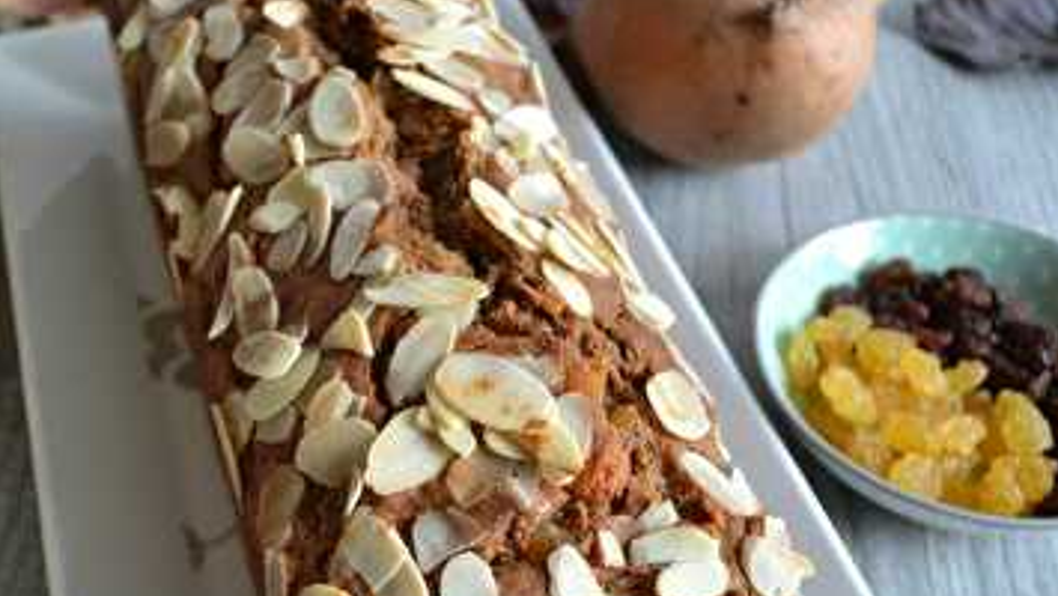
Report the depth value at the surface at (207, 591).
[A] 20.8 centimetres
[B] 43.7 centimetres
Answer: B
Checking: how far is the almond flake seen at (493, 391) from my camera right now?
[A] 38.5 centimetres
[B] 66.7 centimetres
Answer: A
Which is the far one, the surface at (701, 204) or the surface at (618, 400)?
[A] the surface at (618, 400)
[B] the surface at (701, 204)
Answer: B
Would you say the surface at (755, 117) sits under 100 centimetres away from the camera?
[A] Yes
[B] No
Answer: A
